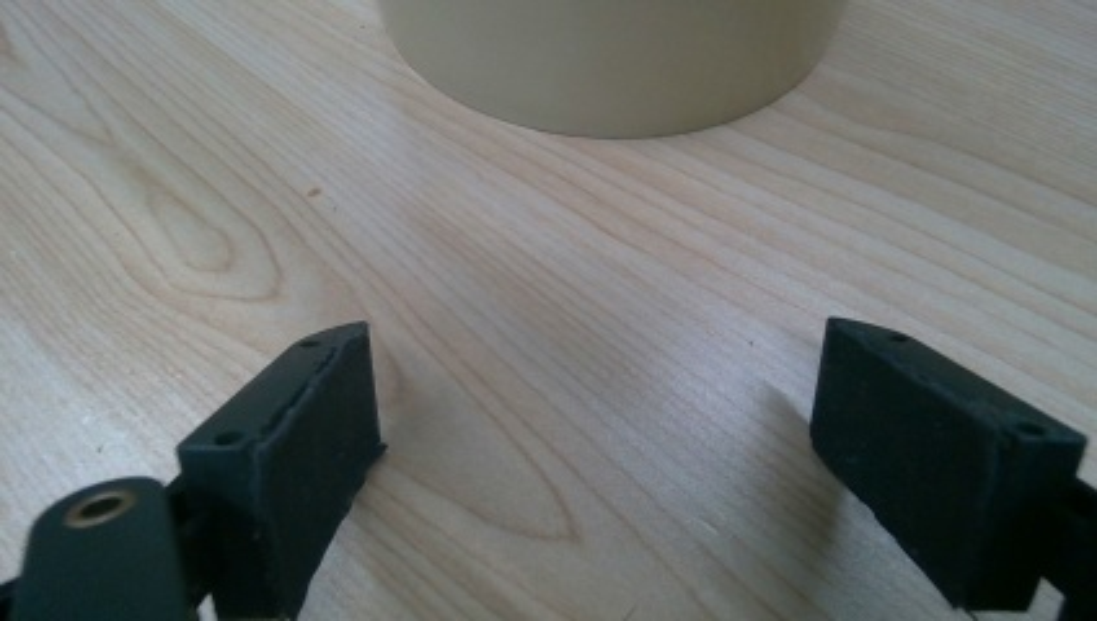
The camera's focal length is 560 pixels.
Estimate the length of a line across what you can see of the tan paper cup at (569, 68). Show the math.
Actual span ≈ 10.1 cm
Edges: (415, 68), (811, 68)
Span in the image = 811 - 415 = 396 px
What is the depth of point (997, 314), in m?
0.114
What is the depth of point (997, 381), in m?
0.107
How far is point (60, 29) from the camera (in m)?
0.158
